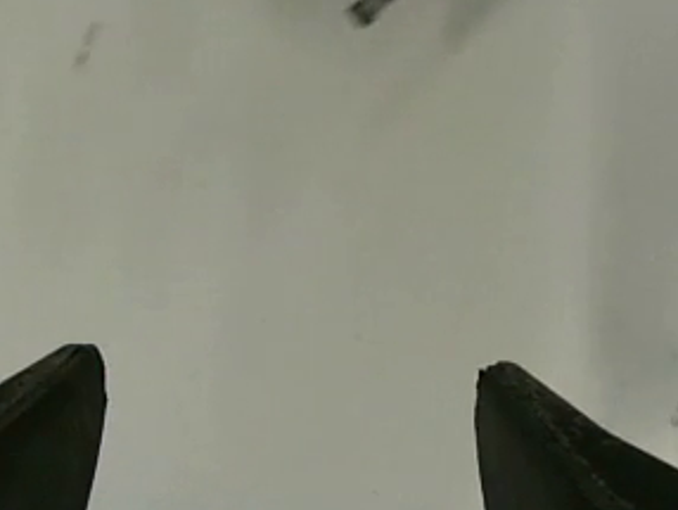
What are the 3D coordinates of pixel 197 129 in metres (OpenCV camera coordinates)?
(-0.068, -0.060, 0.445)

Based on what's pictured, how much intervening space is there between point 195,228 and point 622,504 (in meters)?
0.368

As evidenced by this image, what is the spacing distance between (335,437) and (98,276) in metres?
0.156

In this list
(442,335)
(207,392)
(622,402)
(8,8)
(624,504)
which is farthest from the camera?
(8,8)

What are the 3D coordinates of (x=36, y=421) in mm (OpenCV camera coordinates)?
(-38, 21, 116)

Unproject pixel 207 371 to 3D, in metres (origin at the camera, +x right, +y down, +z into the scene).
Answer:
(-0.061, 0.054, 0.433)

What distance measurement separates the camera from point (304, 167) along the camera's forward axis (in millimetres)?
414

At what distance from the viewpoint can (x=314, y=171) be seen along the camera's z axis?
1.352 ft

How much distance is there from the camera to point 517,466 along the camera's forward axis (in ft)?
0.396

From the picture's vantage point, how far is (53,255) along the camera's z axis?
0.488m

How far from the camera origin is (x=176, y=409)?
441mm

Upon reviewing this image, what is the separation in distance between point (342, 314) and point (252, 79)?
11.8cm

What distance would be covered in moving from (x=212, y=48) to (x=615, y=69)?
19.1 centimetres

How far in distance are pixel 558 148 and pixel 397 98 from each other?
0.074 meters

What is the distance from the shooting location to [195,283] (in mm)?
440

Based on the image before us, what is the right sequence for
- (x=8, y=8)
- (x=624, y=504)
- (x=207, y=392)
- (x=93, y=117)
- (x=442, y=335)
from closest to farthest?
(x=624, y=504), (x=442, y=335), (x=207, y=392), (x=93, y=117), (x=8, y=8)

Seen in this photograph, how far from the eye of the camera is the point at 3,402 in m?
0.117

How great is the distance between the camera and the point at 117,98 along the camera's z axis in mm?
472

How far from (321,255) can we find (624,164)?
0.436ft

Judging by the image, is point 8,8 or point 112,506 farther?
point 8,8

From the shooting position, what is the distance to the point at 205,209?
44.0 cm

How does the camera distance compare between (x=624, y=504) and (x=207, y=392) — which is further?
(x=207, y=392)

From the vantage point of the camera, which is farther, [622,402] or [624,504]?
[622,402]
